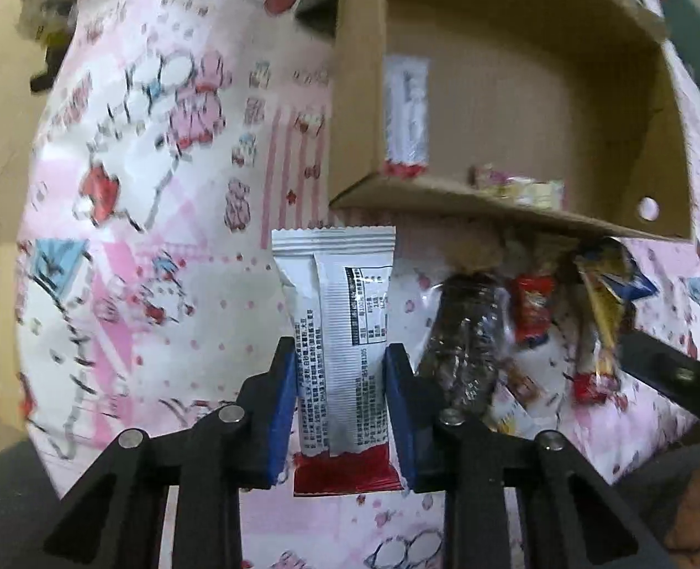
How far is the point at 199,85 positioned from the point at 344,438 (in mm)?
222

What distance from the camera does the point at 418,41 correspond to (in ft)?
0.648

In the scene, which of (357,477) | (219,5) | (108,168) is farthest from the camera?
(219,5)

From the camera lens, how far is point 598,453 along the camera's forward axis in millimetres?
218

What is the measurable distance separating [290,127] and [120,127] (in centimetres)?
11.7

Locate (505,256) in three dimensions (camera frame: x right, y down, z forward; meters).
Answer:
(0.108, -0.019, 0.218)

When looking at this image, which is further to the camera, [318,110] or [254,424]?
[318,110]

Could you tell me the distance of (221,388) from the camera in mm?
168

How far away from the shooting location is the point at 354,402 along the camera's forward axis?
0.377 ft

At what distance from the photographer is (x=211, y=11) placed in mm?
188

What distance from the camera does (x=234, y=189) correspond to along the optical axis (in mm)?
180

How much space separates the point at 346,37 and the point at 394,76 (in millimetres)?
46

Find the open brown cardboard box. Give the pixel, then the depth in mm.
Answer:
(521, 77), 219 mm

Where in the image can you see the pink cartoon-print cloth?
[145,221]

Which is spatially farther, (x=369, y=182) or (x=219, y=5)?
(x=219, y=5)

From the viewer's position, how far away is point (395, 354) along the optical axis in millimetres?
112

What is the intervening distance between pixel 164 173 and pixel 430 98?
0.588ft

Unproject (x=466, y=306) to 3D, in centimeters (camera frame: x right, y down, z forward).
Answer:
(7.1, 1.4, 19.8)

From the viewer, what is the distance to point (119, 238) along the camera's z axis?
0.159 m
